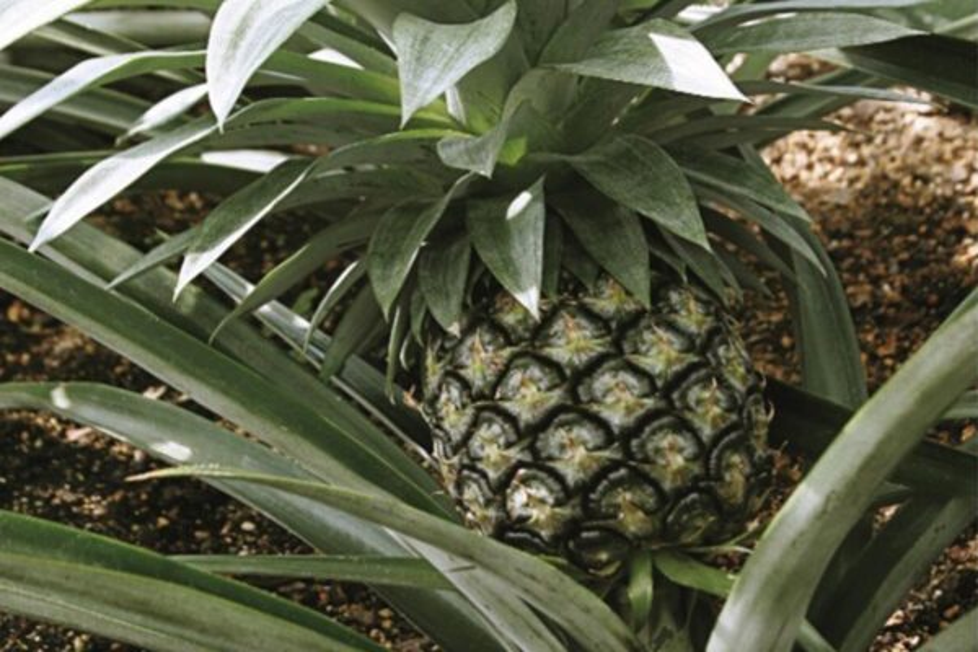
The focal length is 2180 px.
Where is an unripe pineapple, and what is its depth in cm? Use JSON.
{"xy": [600, 422], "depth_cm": 72.0}
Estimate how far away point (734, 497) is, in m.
0.74
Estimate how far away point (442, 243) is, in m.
0.76
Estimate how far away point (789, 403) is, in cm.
78.9
